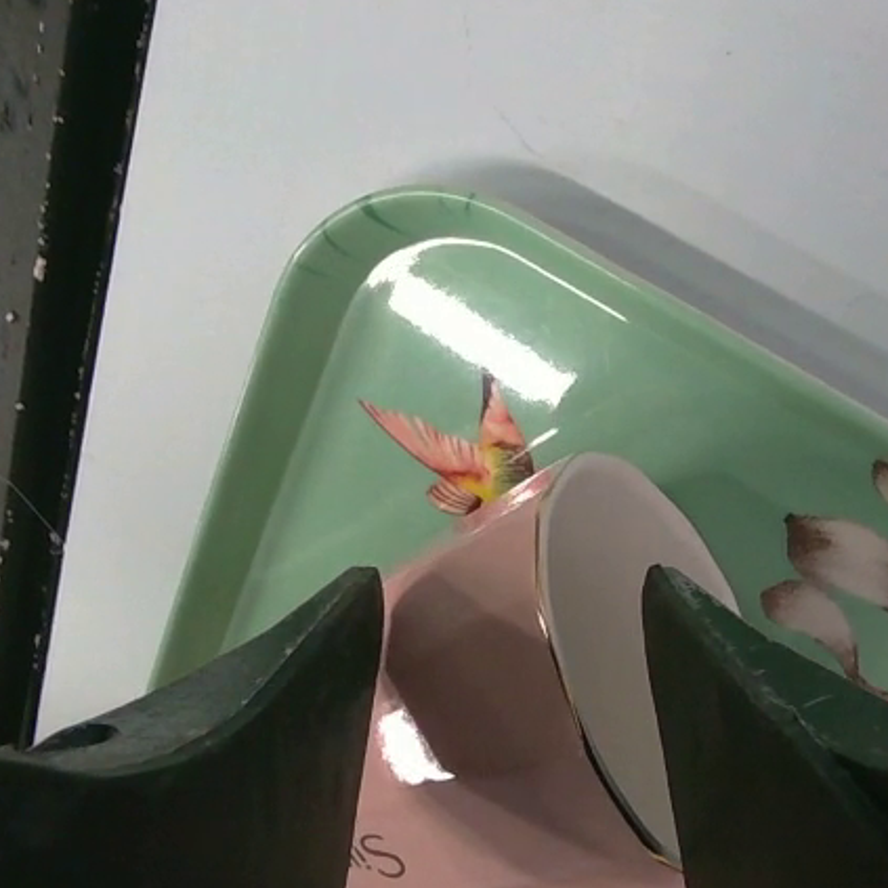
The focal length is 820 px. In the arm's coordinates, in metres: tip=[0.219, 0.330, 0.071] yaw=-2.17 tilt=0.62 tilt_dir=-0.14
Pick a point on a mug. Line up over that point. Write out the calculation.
Mug: at (515, 805)
Where the gripper would land: (510, 582)
Error right in the picture ≈ 0.009 m
Error up in the picture ≈ -0.028 m
Picture right, in the arm's axes = (cos(yaw), sin(yaw)) = (cos(-2.17), sin(-2.17)) = (-0.564, -0.826)
Picture up, in the arm's axes = (-sin(yaw), cos(yaw)) = (0.826, -0.564)
Move = error right × picture right + error up × picture up = 0.009 × (-0.564, -0.826) + (-0.028) × (0.826, -0.564) = (-0.028, 0.008) m
Goal = tip + move = (0.219, 0.330) + (-0.028, 0.008) = (0.191, 0.338) m
Distance to move = √((-0.028)² + 0.008²) = 0.029 m
Already lined up (within 0.02 m)? 0.029 ≥ 0.02, so no
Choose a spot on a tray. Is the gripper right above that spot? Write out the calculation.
Tray: at (870, 548)
Where the gripper would land: (510, 582)
Error right in the picture ≈ 0.066 m
Error up in the picture ≈ -0.007 m (measured parallel to the ground, though from here the point appears above the landing spot)
Picture right, in the arm's axes = (cos(yaw), sin(yaw)) = (cos(-2.17), sin(-2.17)) = (-0.564, -0.826)
Picture up, in the arm's axes = (-sin(yaw), cos(yaw)) = (0.826, -0.564)
Move = error right × picture right + error up × picture up = 0.066 × (-0.564, -0.826) + (-0.007) × (0.826, -0.564) = (-0.043, -0.051) m
Goal = tip + move = (0.219, 0.330) + (-0.043, -0.051) = (0.176, 0.279) m
Distance to move = √((-0.043)² + (-0.051)²) = 0.067 m
Lined up (within 0.02 m)? 0.067 ≥ 0.02, so no
